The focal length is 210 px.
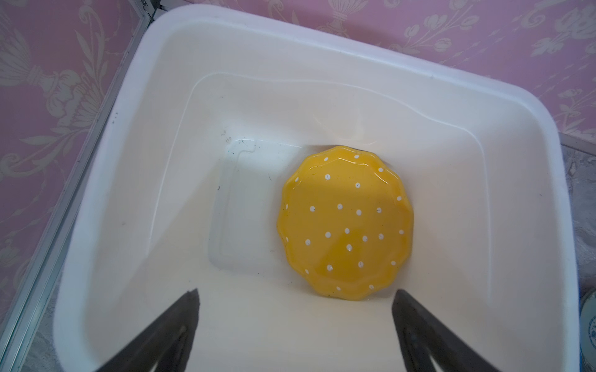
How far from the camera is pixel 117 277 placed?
135 mm

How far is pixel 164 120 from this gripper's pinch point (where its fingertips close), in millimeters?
154

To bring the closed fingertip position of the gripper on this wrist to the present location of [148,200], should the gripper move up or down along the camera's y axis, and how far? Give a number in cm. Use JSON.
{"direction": "up", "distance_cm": 3.8}

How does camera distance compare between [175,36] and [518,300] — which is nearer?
[175,36]

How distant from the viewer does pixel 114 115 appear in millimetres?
128

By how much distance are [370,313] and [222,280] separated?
0.189 m

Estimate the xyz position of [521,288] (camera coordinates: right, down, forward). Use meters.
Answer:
(0.187, 0.082, 0.172)

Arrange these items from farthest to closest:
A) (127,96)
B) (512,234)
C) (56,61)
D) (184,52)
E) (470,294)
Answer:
(56,61)
(470,294)
(512,234)
(184,52)
(127,96)

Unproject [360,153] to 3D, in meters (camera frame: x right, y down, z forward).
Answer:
(0.093, -0.039, 0.300)

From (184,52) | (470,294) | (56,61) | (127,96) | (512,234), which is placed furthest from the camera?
(56,61)

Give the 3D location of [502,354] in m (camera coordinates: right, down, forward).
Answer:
(0.171, 0.134, 0.173)

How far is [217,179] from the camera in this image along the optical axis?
0.297 meters

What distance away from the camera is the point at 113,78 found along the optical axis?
0.345m

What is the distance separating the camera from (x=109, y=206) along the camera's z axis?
4.89 inches

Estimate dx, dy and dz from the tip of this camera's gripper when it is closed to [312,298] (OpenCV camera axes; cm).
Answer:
(2.2, 9.1, 17.7)

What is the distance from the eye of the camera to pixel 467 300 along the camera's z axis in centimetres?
21.3

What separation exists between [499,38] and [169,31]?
41.4 cm

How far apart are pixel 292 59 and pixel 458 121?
16.2cm

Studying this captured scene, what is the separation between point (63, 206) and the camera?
29.8 cm

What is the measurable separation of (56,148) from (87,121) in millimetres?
56

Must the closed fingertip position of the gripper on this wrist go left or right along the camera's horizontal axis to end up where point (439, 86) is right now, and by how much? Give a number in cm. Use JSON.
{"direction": "right", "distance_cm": 11.6}

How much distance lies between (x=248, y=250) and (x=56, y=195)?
285 mm

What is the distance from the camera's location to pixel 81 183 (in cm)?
32.0

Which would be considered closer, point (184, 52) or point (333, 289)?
point (184, 52)

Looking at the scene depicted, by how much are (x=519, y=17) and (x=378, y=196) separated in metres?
0.274

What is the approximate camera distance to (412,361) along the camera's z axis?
3.17 inches

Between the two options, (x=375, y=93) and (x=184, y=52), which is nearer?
(x=184, y=52)
